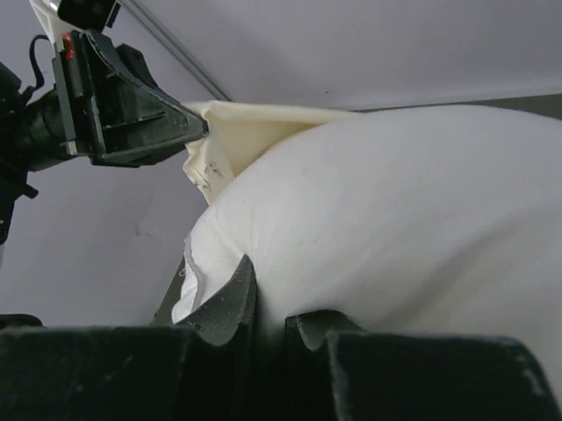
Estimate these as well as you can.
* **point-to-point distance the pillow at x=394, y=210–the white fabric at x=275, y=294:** 46 mm
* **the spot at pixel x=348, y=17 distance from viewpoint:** 637 mm
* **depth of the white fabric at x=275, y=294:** 97 mm
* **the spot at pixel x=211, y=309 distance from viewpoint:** 86 mm
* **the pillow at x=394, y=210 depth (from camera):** 108 mm
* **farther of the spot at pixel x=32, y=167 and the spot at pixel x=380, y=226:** The spot at pixel x=32, y=167
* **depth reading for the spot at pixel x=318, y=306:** 89 mm
